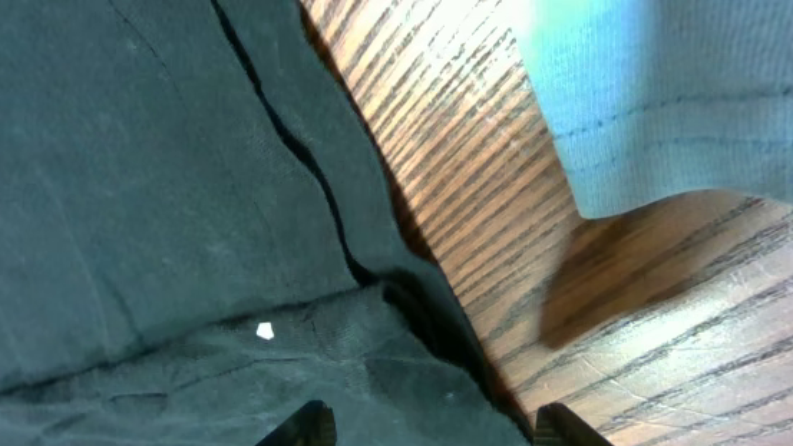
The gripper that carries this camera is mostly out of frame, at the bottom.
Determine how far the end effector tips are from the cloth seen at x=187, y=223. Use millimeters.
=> ~83 mm
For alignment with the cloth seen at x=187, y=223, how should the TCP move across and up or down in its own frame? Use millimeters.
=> left by 65 mm / up by 28 mm
